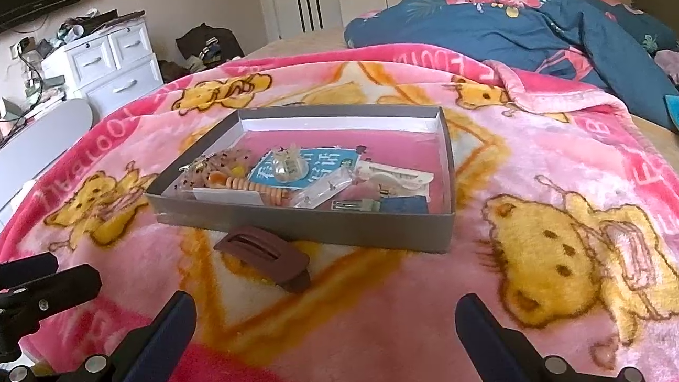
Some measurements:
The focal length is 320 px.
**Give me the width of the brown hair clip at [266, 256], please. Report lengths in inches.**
1.3 in.

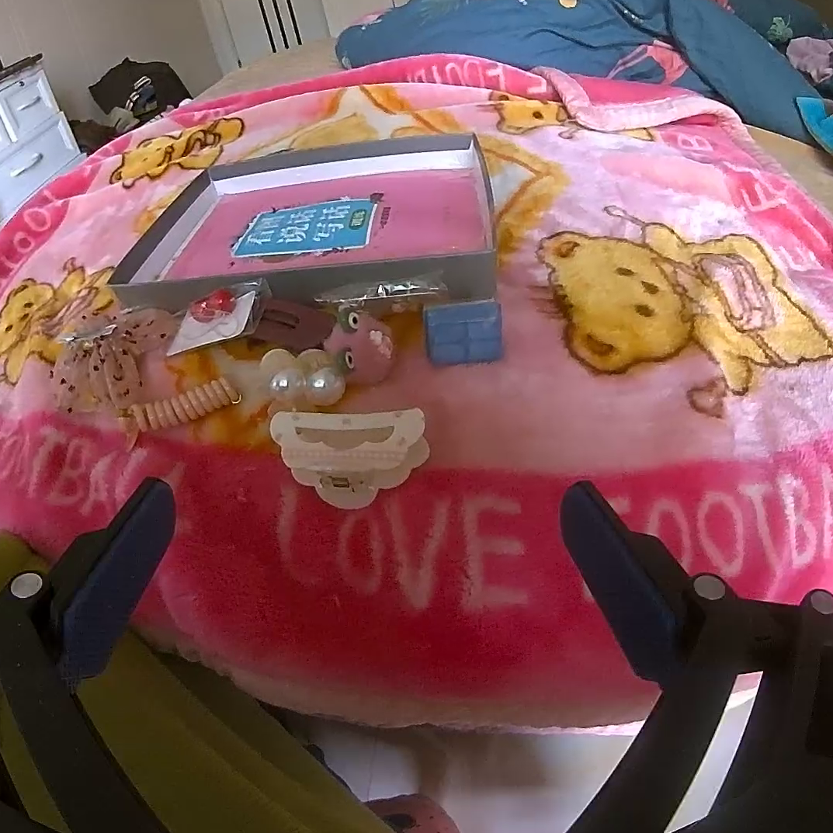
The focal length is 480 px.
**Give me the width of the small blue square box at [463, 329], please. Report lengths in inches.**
1.7 in.

